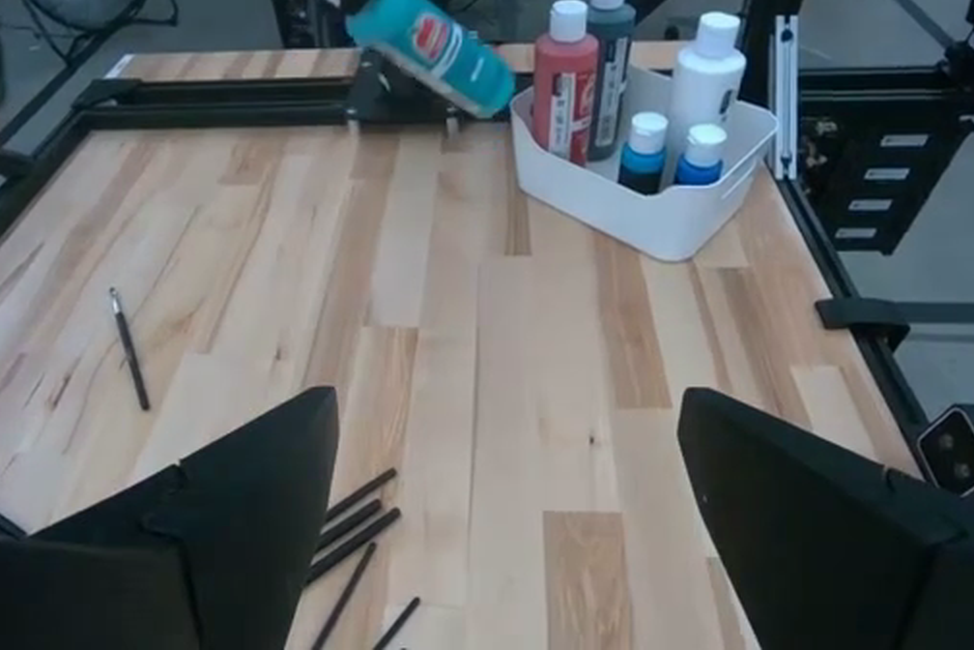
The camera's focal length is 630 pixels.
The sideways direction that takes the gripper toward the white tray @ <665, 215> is right.
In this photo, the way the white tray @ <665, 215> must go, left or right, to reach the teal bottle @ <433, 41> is left.
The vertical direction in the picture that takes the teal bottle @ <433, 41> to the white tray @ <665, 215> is down.
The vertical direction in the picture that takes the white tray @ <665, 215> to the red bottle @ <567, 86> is up.
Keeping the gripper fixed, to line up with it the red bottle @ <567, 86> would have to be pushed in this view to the left.
